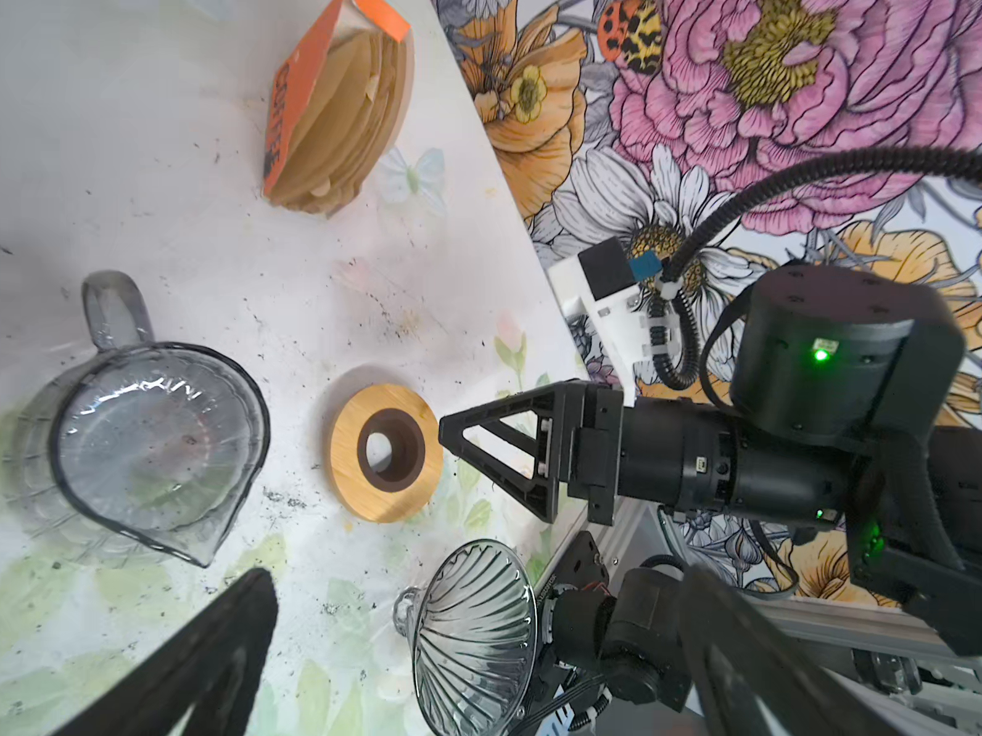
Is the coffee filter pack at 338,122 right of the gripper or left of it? left
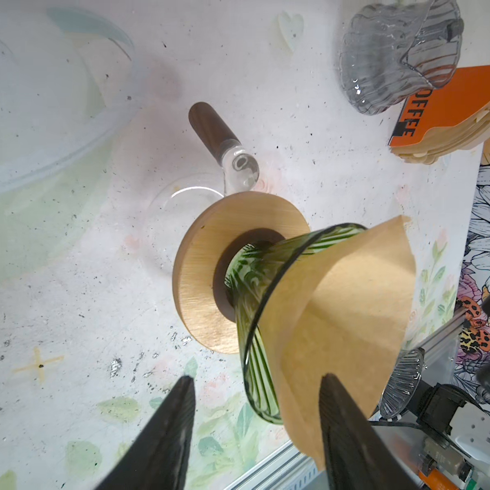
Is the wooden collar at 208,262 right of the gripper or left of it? left
